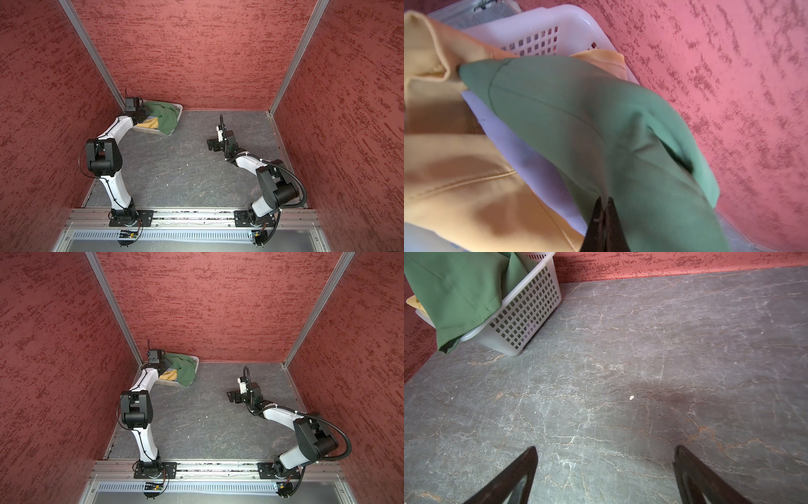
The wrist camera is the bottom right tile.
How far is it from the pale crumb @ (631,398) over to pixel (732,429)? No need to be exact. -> 0.12 m.
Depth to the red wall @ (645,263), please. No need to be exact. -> 0.34 m.
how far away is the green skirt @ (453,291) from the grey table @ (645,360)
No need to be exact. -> 0.33 m.
